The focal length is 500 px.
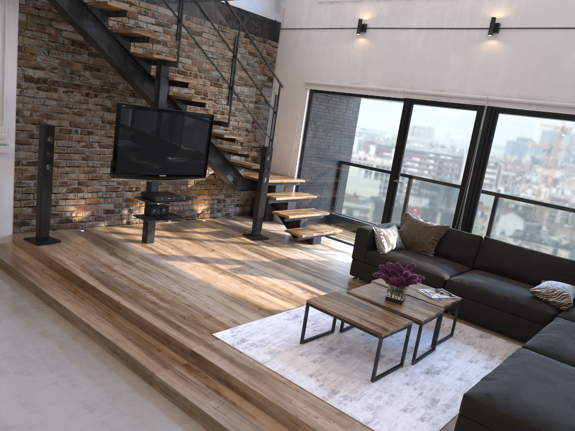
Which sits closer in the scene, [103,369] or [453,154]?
[103,369]

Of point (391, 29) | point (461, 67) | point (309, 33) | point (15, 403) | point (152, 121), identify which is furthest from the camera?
point (309, 33)

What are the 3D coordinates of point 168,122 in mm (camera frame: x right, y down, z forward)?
(-1259, -1061, 5252)

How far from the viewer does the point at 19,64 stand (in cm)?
493

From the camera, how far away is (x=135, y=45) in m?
5.79

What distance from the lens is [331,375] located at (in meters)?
3.30

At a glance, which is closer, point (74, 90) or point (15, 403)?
point (15, 403)

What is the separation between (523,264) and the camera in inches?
194

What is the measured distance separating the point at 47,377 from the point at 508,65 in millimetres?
5244

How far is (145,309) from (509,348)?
3008 millimetres

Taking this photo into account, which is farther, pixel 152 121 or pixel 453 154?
pixel 453 154

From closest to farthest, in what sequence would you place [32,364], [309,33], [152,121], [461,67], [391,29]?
[32,364] → [152,121] → [461,67] → [391,29] → [309,33]

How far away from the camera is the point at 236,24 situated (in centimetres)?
680

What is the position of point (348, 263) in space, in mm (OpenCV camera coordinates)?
(737, 488, 6021)

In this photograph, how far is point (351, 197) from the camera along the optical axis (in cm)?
690

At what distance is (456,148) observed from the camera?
5908mm

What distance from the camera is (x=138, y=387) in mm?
3209

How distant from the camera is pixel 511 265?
4979mm

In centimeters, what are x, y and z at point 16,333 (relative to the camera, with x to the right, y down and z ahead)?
(-199, 81, 366)

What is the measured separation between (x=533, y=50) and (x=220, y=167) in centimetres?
389

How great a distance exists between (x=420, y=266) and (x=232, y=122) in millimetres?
3614

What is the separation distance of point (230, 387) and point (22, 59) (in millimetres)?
3928

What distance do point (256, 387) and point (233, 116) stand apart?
4.90 meters
